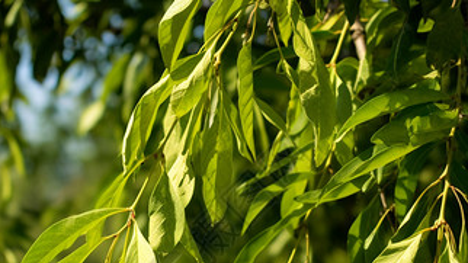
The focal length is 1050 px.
Operator: I'd like to know the width of the green leaf located at (217, 164). (in cm) Answer in a sentence.
Robot: The green leaf located at (217, 164) measures 2 cm across.
Operator: how far away is the green leaf located at (217, 164) from the camera in this shot
(in cm) Answer in a sentence.
Robot: From the lens, the green leaf located at (217, 164) is about 72 cm away.
Operator: Let me know the length of the green leaf located at (217, 164). (in cm) Answer in a sentence.
Robot: The longest visible dimension of the green leaf located at (217, 164) is 8 cm.
Operator: Tell me how far into the scene the dark green leaf located at (54, 246) sits, measured from the camera. (in cm) Answer in a sentence.
Robot: In camera coordinates, the dark green leaf located at (54, 246) has a depth of 73 cm.
